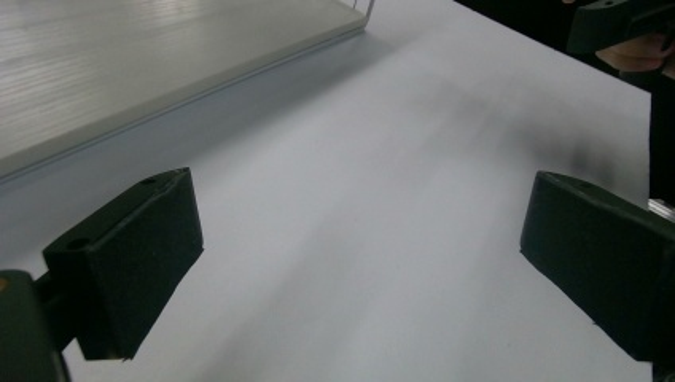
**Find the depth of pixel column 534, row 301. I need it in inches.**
around 7.5in

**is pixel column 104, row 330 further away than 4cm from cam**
yes

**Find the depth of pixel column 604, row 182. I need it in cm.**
around 29.2cm

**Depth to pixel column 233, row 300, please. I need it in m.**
around 0.152m

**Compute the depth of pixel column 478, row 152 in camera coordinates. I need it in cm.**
around 27.3cm

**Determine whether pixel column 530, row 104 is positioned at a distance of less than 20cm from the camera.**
no

